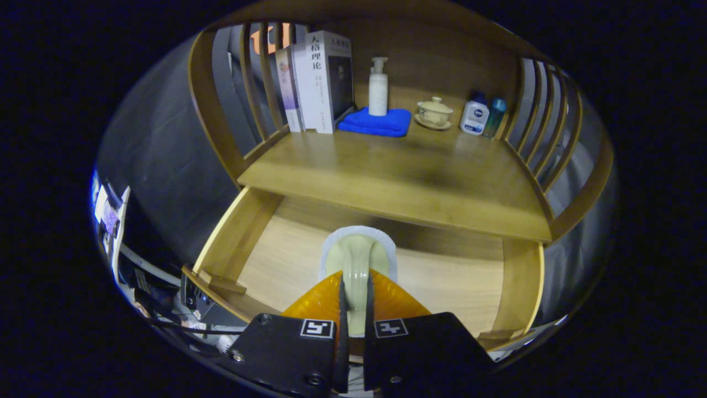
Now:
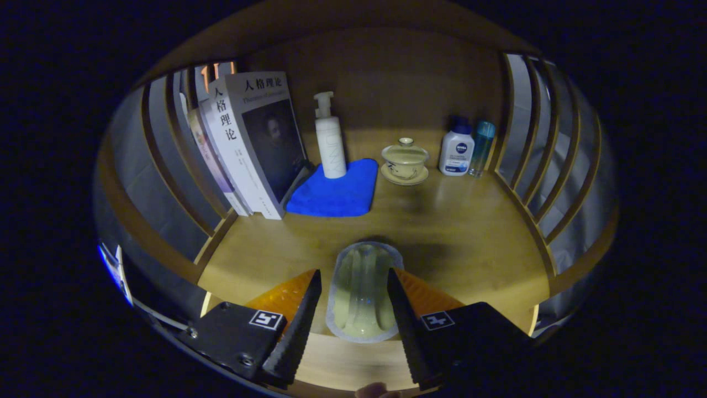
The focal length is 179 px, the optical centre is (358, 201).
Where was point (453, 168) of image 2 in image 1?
[471, 127]
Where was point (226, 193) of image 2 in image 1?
[289, 110]
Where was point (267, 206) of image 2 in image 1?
[324, 120]
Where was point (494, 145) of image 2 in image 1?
[505, 119]
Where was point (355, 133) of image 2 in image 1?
[398, 89]
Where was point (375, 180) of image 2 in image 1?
[409, 121]
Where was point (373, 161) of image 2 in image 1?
[407, 111]
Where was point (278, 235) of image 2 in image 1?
[326, 143]
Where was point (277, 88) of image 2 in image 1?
[345, 48]
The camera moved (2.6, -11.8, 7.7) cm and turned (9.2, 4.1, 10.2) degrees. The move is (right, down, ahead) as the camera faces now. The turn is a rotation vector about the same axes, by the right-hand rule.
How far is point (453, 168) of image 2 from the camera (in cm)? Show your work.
In image 1: (471, 127)
Lens distortion: too large to triangulate
Estimated depth ~ 30.5 cm
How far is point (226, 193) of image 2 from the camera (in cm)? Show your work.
In image 1: (289, 110)
Lens distortion: too large to triangulate
Estimated depth ~ 24.0 cm
